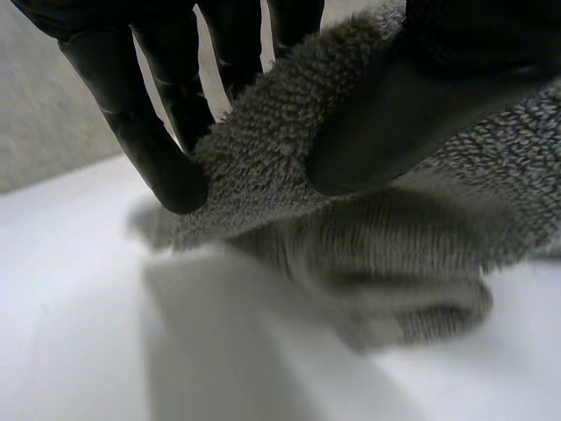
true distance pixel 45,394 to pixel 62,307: 0.090 m
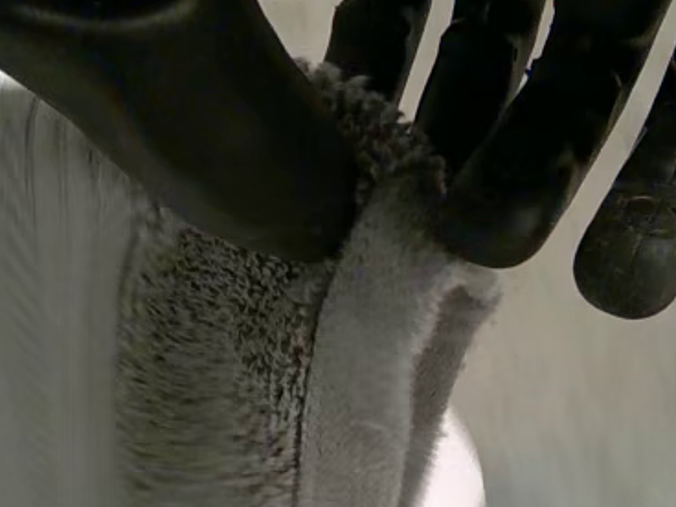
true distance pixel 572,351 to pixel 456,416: 0.123 m
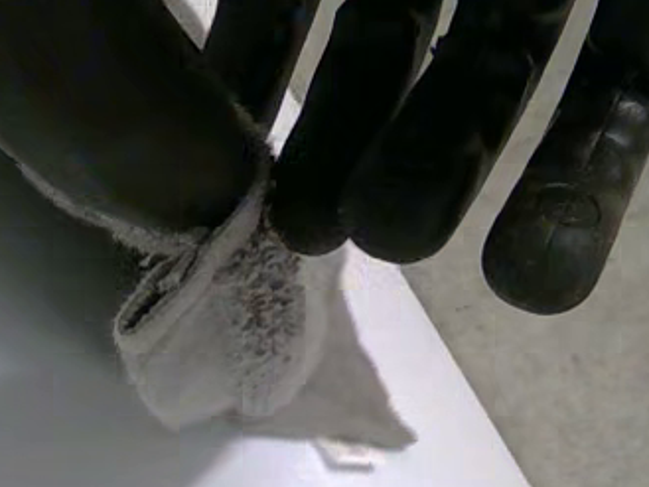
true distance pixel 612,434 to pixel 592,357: 0.062 m
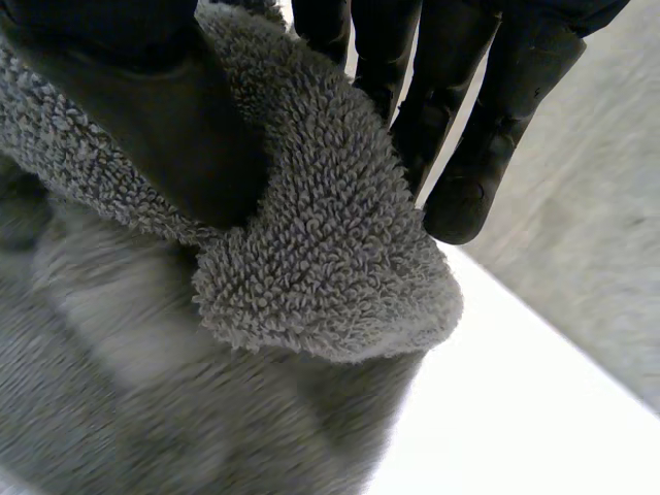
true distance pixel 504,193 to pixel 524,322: 0.175 m
